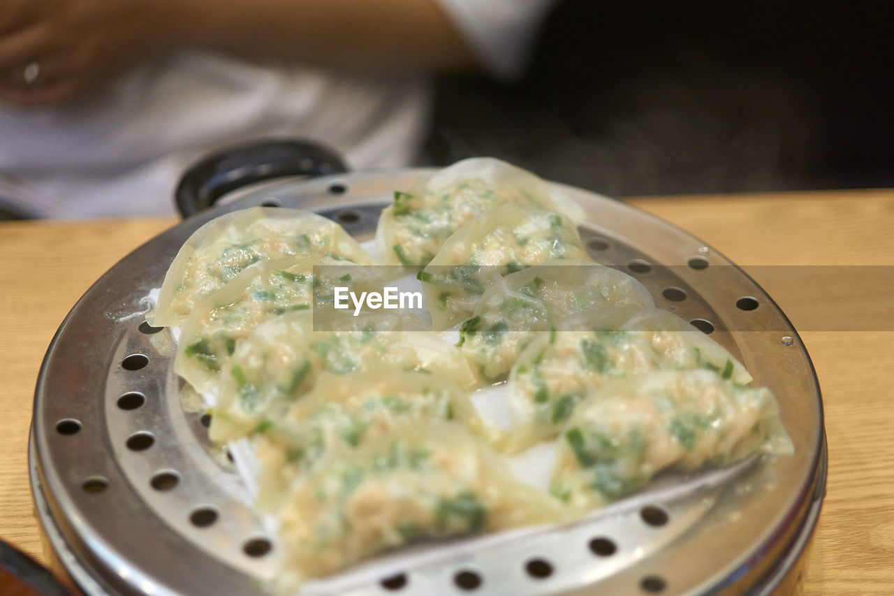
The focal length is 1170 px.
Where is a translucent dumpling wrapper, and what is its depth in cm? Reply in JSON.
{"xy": [402, 499], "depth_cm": 35.6}
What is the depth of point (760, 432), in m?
0.396
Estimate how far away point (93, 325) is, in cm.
44.9
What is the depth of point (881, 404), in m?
0.527
